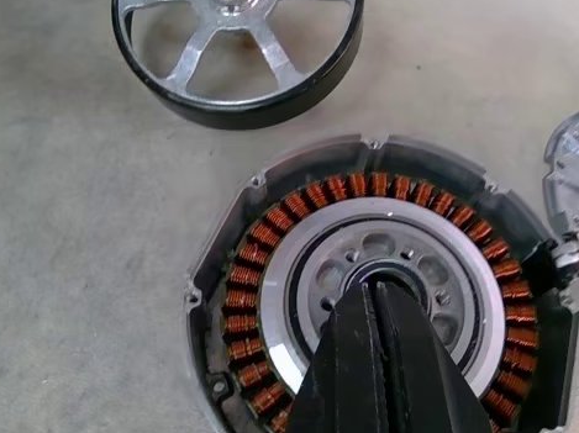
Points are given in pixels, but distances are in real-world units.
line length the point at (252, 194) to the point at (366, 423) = 3 inches.
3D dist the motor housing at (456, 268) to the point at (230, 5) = 4 inches.
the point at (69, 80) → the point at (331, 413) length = 6 inches.
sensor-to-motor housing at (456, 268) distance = 5 inches.
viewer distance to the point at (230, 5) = 6 inches.
